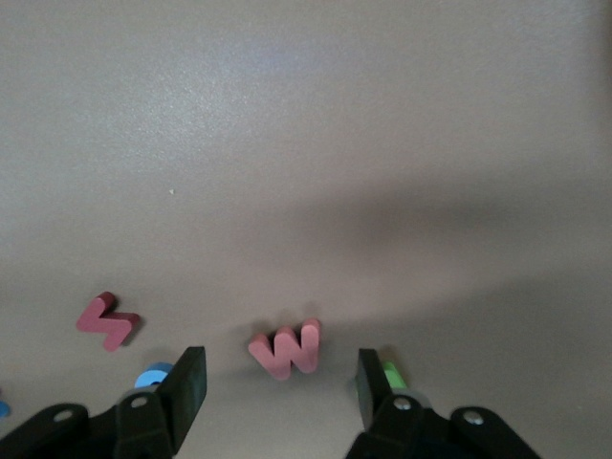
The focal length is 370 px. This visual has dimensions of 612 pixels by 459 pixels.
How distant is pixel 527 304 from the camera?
0.171m

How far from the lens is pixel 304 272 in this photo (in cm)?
17.8

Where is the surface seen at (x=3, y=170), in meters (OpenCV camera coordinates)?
(-0.151, -0.030, 0.182)

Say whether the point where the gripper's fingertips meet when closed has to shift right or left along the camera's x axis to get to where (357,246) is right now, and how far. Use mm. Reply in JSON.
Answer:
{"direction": "right", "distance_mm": 34}

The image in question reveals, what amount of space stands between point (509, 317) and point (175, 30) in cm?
20.1

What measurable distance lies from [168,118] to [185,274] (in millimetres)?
75

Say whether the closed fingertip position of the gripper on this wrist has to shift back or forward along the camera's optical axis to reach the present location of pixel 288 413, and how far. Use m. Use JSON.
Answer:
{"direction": "forward", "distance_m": 0.029}

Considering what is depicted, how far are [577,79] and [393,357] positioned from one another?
14.6 cm

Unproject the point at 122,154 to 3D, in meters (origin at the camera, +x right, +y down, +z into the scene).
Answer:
(-0.088, -0.036, 0.175)

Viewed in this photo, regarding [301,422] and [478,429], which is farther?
[301,422]

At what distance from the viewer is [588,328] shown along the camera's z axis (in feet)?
0.561

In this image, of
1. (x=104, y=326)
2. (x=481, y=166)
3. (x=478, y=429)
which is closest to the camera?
(x=478, y=429)

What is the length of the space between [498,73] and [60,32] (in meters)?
0.195

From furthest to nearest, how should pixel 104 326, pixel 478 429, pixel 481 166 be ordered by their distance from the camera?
1. pixel 104 326
2. pixel 481 166
3. pixel 478 429

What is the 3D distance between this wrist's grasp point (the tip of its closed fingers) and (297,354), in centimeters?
1.7

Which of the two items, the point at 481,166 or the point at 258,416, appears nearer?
the point at 481,166

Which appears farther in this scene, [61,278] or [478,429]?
[61,278]

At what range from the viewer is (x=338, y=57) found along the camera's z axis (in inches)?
6.24

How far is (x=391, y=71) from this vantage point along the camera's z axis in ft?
0.517

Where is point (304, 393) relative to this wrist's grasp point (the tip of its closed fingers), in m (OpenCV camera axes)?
(0.009, 0.024, 0.026)

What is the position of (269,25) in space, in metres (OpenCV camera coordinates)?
(-0.017, -0.089, 0.159)

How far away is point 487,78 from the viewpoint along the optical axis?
15.5cm

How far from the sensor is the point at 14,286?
0.193 meters

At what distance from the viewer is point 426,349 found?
180 millimetres

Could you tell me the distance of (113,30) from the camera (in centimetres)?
16.5

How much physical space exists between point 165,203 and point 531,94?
0.557 ft
